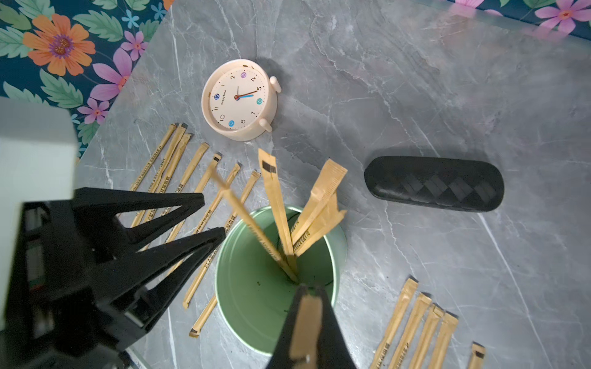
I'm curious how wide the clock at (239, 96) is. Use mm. Just about 133 mm.
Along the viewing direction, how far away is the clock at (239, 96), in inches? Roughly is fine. Close to 14 in.
